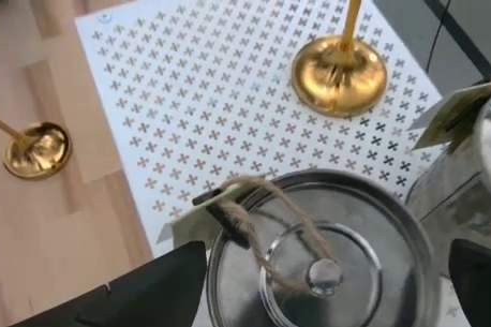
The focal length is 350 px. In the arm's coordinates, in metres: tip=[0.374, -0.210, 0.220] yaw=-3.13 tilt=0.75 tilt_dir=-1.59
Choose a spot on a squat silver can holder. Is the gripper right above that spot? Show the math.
Squat silver can holder: pixel (316, 272)
Spot straight below the gripper: (331, 255)
Error right in the picture ≈ -0.004 m
Error up in the picture ≈ -0.006 m
Picture right, in the arm's axes = (cos(yaw), sin(yaw)) = (cos(-3.13), sin(-3.13)) = (-1.000, -0.012)
Picture up, in the arm's axes = (-sin(yaw), cos(yaw)) = (0.012, -1.000)
Move = error right * picture right + error up * picture up = -0.004 * (-1.000, -0.012) + (-0.006) * (0.012, -1.000) = (0.004, 0.006) m
Target = tip + move = (0.374, -0.210) + (0.004, 0.006) = (0.378, -0.204) m
Distance to move = sqrt(0.004^2 + 0.006^2) = 0.007 m
Lined up (within 0.02 m)? 0.007 < 0.02, so yes
